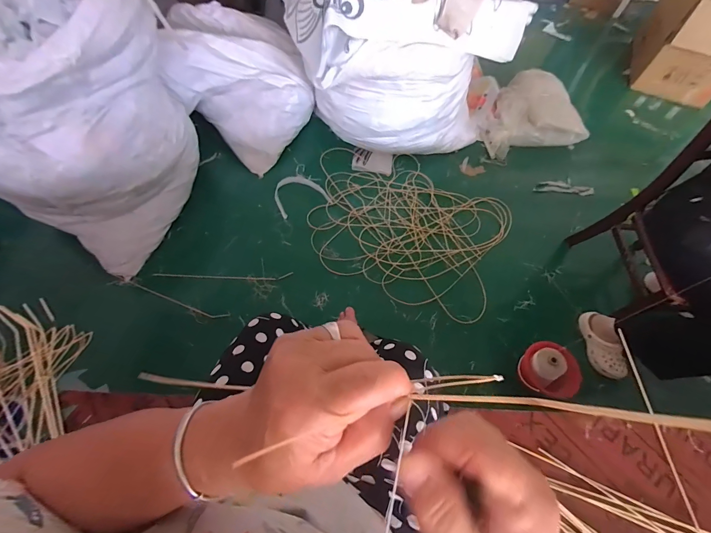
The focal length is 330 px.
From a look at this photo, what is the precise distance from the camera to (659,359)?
1.187 meters

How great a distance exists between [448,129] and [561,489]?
5.212 ft

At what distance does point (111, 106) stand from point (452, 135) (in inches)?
58.68

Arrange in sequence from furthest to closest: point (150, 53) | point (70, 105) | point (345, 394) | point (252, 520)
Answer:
point (150, 53), point (70, 105), point (252, 520), point (345, 394)

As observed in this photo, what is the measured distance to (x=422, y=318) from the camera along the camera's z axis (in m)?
1.356

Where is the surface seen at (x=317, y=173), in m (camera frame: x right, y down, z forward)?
(-0.202, -0.491, 1.733)

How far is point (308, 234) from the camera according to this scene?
1550mm

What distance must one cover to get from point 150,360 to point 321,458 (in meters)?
1.397

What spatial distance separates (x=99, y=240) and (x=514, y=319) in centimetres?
175.4

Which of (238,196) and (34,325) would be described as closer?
(34,325)

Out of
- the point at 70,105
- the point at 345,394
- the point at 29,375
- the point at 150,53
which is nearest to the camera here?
the point at 345,394

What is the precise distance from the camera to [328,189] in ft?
5.438

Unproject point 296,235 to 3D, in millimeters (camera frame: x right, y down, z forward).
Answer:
(-278, -144, 1544)

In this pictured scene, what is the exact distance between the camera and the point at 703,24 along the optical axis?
1774 millimetres

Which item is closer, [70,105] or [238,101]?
[70,105]

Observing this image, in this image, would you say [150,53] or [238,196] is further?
[238,196]

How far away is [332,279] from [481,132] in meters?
1.205

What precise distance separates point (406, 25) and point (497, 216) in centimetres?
92.6

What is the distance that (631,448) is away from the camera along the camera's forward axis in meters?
0.565

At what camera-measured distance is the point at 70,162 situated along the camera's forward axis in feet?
3.611

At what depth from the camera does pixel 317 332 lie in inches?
7.43

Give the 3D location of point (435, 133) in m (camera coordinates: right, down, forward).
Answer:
(0.406, -0.674, 1.652)

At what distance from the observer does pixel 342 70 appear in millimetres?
1327
